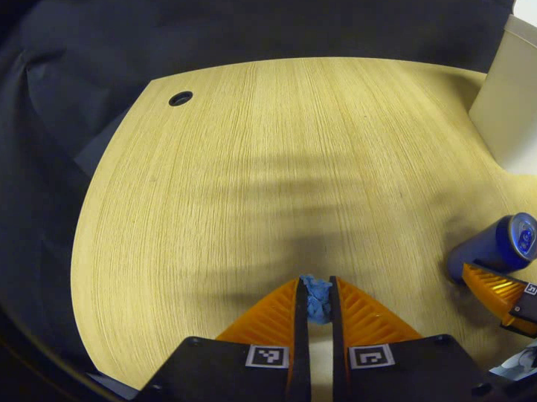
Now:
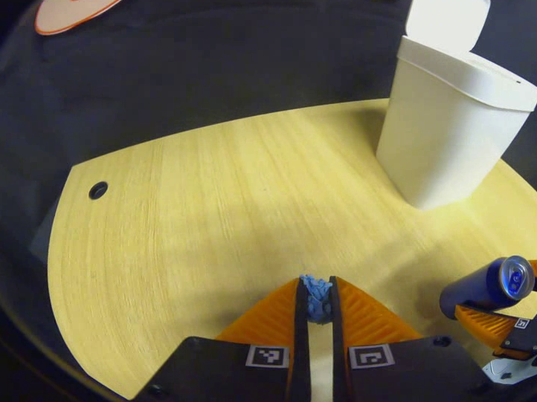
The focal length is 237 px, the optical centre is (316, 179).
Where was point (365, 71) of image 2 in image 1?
[467, 41]
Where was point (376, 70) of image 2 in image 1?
[476, 44]
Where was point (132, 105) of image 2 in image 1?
[239, 21]
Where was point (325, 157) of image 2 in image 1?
[424, 105]
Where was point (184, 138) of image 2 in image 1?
[283, 64]
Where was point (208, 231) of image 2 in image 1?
[306, 143]
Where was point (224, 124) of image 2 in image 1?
[325, 59]
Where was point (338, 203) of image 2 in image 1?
[436, 145]
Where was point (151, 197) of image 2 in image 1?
[243, 106]
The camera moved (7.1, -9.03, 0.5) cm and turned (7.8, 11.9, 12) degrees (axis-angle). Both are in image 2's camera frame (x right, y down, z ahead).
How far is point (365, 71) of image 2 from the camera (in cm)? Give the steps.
Match in image 1: (467, 41)
Lens distortion: too large to triangulate
Depth: about 54.2 cm
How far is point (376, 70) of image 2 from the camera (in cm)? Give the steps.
Match in image 1: (476, 44)
Lens distortion: too large to triangulate
Depth: about 55.1 cm
